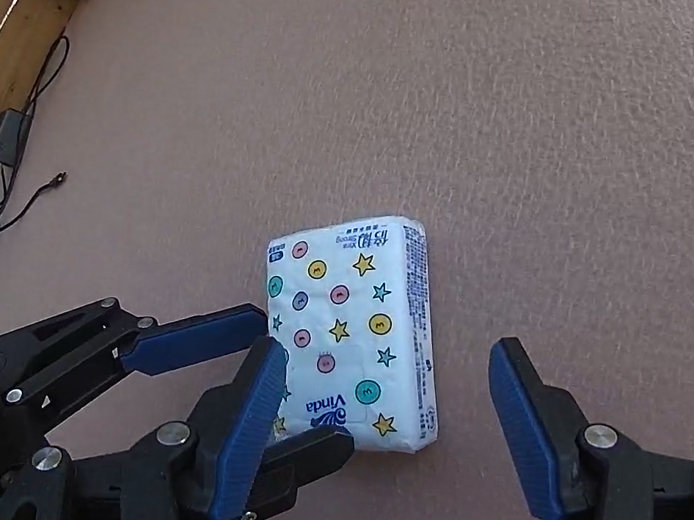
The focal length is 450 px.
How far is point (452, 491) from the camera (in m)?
0.135
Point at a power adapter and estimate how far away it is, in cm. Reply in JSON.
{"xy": [9, 138], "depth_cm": 39.2}
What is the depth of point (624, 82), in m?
0.142
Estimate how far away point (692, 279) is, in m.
0.118
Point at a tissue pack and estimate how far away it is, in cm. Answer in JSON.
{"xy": [362, 338], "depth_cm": 13.6}
